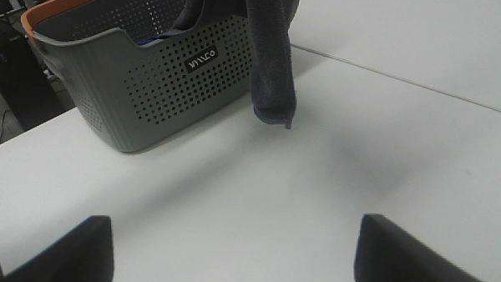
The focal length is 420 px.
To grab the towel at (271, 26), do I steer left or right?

For the towel at (271, 26), it's right.

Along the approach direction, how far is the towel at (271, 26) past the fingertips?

About 24.4 cm along the axis.

